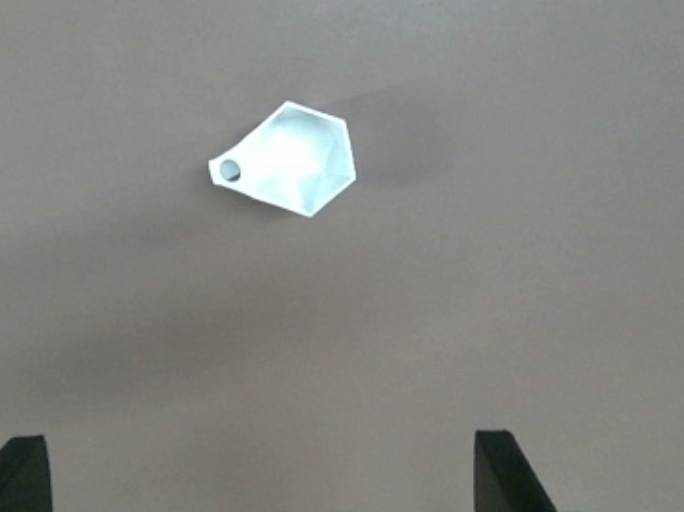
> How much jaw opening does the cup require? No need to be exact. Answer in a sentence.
The estimated width of the cup is 0.09 m.
